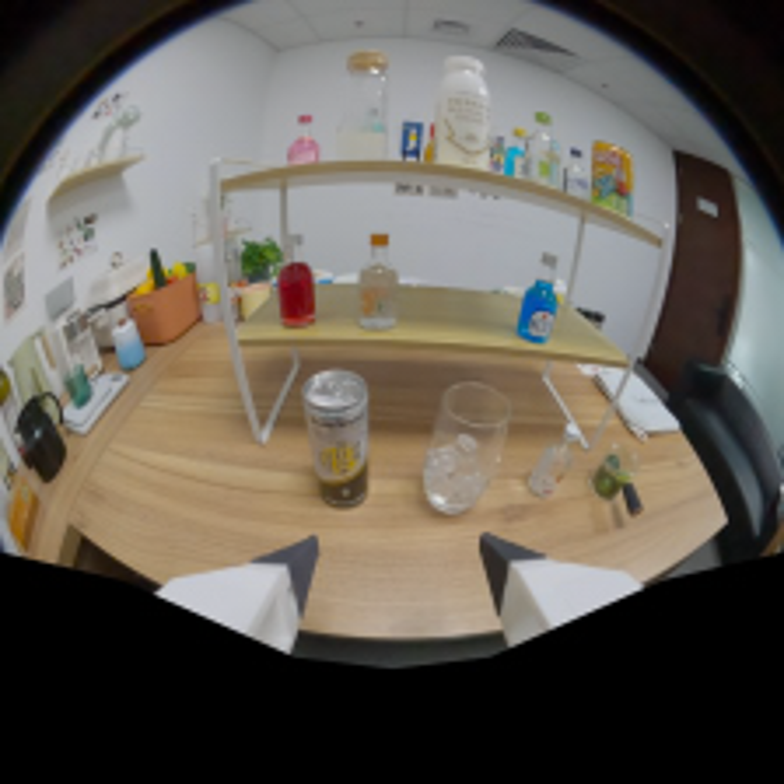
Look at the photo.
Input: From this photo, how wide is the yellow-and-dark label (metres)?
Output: 0.048 m.
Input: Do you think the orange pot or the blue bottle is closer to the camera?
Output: The blue bottle.
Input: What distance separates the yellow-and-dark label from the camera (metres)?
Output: 0.250 m.
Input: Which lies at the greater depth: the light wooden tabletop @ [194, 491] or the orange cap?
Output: The light wooden tabletop.
